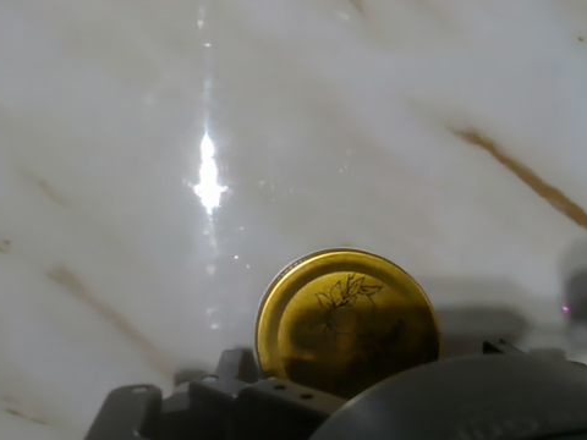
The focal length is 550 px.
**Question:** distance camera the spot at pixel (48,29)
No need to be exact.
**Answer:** 0.23 meters

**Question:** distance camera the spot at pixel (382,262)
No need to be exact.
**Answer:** 0.22 meters

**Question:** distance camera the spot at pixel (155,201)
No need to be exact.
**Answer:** 0.23 meters

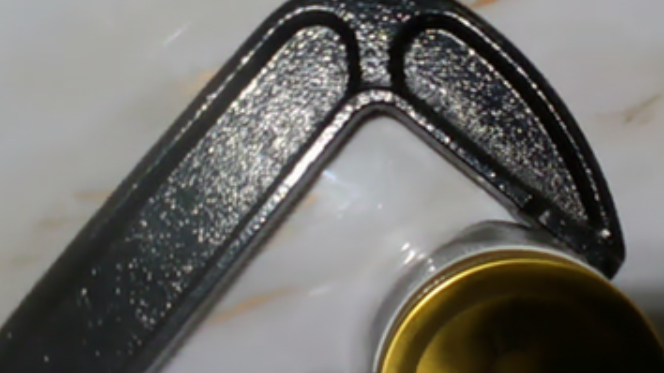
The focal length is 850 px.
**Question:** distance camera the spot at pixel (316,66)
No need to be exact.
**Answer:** 0.28 meters

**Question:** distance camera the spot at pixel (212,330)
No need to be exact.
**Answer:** 0.29 meters

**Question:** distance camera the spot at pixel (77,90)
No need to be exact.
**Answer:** 0.30 meters

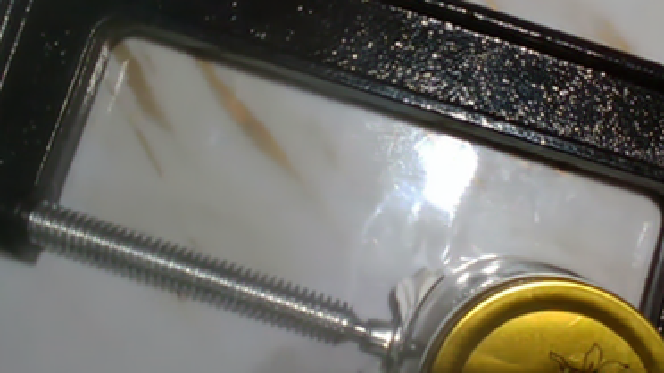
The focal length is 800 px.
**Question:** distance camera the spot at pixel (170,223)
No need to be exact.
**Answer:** 0.31 meters

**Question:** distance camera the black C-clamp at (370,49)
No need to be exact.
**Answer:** 0.30 meters

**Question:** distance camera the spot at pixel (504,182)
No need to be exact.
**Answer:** 0.30 meters

